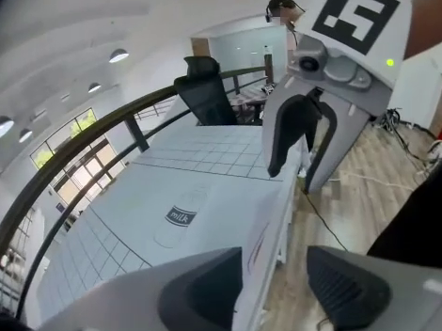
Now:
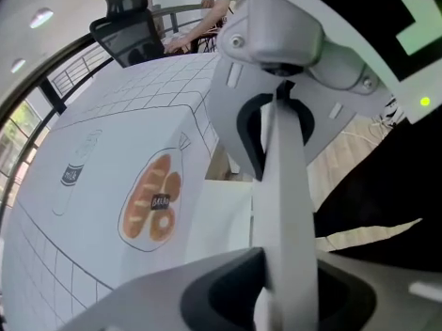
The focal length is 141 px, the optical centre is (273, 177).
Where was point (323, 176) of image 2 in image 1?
[371, 230]
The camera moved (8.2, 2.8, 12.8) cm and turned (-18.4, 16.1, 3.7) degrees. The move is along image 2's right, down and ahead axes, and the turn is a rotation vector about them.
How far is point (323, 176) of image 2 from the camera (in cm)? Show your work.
In image 1: (371, 230)
Lens distortion: too large to triangulate
Depth ≈ 108.1 cm
